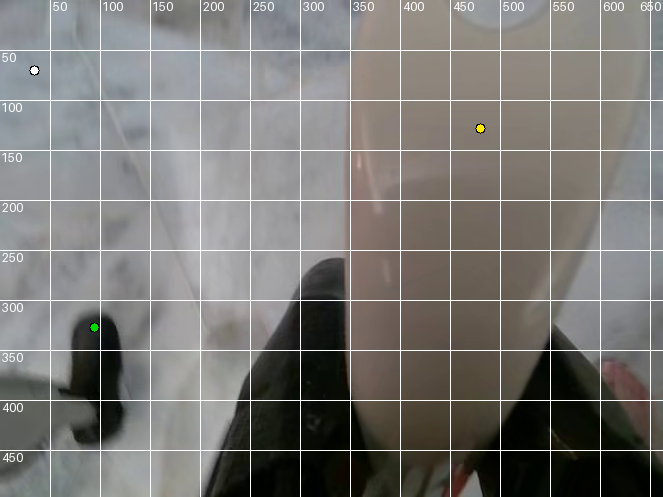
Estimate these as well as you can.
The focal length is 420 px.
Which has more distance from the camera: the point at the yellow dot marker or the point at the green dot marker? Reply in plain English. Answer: Comparing how far the point at the green dot marker and the point at the yellow dot marker are from the camera, the farther is the point at the green dot marker.
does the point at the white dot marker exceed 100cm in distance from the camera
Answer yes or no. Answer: no
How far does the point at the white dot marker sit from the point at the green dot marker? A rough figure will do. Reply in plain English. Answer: Going straight from the point at the green dot marker to the point at the white dot marker covers 46cm.
